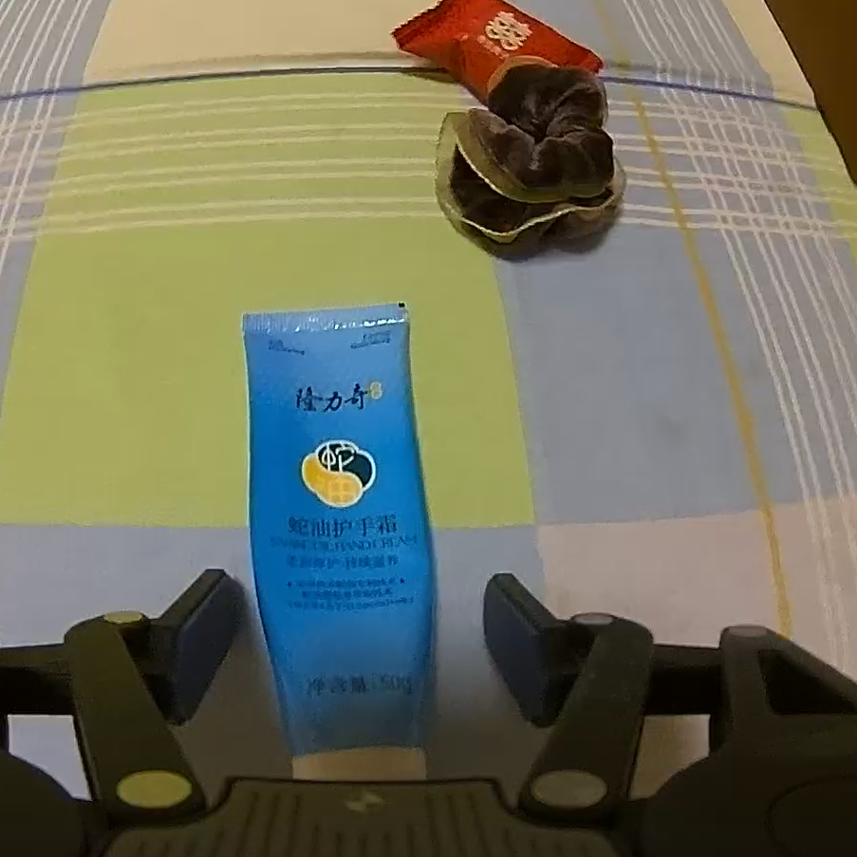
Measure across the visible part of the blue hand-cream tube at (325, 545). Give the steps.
Physical size ≈ 3.8 cm
Opposite edges: (252, 551), (429, 537)
Size in the image = √((429 - 252)² + (551 - 537)²) = 178 px
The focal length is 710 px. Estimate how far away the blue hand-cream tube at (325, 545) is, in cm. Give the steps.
Depth = focal length × physical size / size in the image = 710 × 3.8 / 178 = 15.2 cm
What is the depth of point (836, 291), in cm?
21.1
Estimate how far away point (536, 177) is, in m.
0.184
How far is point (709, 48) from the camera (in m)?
0.259
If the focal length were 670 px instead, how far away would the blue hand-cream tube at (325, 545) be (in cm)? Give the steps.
Depth = focal length × physical size / size in the image = 670 × 3.8 / 178 = 14.3 cm
